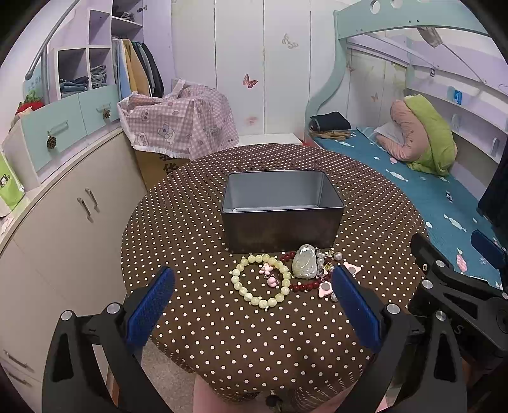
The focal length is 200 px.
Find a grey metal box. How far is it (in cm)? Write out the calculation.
Position in the image: (270, 211)
Opposite edges: (221, 214), (343, 207)
Span in pixels = √((343 - 221)² + (214 - 207)²) = 122 px
Actual span ≈ 14.0 cm
Depth = focal length × actual span / span in pixels = 200 × 14.0 / 122 = 23.0 cm
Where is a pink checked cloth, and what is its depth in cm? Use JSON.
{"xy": [191, 124], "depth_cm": 89.5}
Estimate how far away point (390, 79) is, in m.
1.279
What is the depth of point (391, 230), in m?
0.269
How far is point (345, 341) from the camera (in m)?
0.152
